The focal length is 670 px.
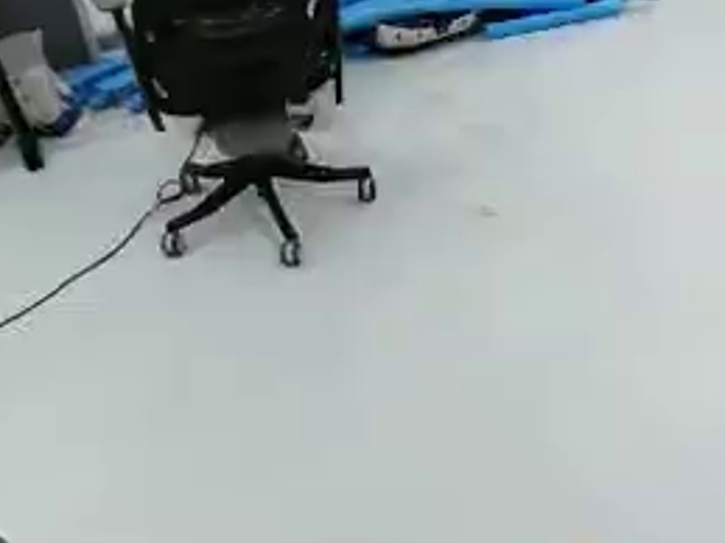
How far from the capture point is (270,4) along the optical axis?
1825 mm

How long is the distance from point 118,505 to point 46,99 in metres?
2.08

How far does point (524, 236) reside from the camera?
6.388ft

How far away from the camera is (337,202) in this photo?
7.214 feet

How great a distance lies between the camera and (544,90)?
2.72 m

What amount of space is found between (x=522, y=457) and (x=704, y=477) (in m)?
0.32

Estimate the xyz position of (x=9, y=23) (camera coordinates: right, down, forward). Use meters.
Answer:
(-1.436, -0.982, 2.902)

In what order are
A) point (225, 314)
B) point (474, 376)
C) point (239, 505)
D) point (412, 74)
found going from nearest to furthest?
point (239, 505), point (474, 376), point (225, 314), point (412, 74)

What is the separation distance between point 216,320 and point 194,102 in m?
0.57

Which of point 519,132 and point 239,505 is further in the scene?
point 519,132

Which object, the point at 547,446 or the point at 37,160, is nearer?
the point at 547,446

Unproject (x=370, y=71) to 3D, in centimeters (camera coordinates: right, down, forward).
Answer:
(2.4, -80.3, 308.7)

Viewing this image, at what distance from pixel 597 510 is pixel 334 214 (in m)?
1.25

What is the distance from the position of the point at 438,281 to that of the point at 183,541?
957mm

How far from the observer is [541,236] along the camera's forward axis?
76.30 inches

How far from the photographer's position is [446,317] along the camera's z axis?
1.68m

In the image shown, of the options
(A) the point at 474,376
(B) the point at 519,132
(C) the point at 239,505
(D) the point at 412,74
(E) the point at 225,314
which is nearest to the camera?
(C) the point at 239,505

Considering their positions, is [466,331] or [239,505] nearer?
[239,505]

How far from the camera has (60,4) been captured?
298.0cm

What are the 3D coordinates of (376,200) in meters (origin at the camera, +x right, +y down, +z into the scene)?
(0.039, -0.205, 2.190)

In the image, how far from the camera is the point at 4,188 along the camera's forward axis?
2.52 metres

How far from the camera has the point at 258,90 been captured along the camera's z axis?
1.88 m

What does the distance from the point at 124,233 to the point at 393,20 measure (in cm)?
165.0
